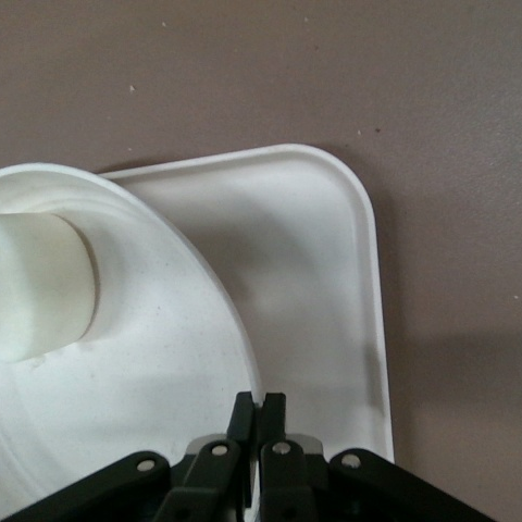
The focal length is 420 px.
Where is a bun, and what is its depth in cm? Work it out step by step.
Position in the image: (25, 284)
Edge pixels: (10, 214), (47, 352)
Size in the image = sqrt((47 - 10)**2 + (352 - 214)**2) = 143 px
Physical size ~ 6.8 cm
Depth = focal length * physical size / size in the image = 420 * 6.8 / 143 = 20.0 cm
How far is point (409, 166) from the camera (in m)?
0.170
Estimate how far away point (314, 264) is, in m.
0.183
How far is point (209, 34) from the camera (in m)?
0.182
